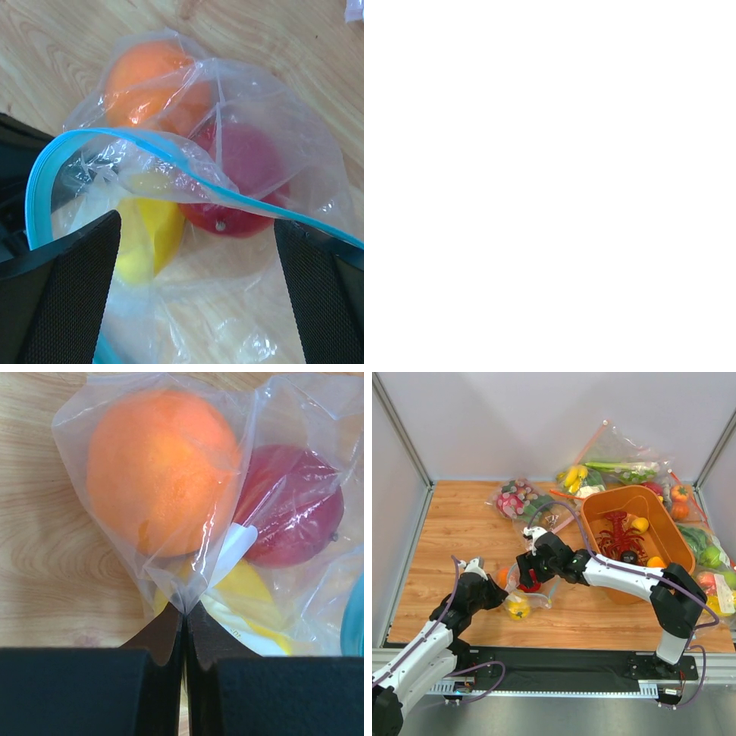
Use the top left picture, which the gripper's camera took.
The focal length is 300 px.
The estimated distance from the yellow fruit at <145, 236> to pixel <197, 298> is 98 mm.
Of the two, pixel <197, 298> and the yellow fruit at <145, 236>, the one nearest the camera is the yellow fruit at <145, 236>.
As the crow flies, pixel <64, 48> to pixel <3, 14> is 89 mm.
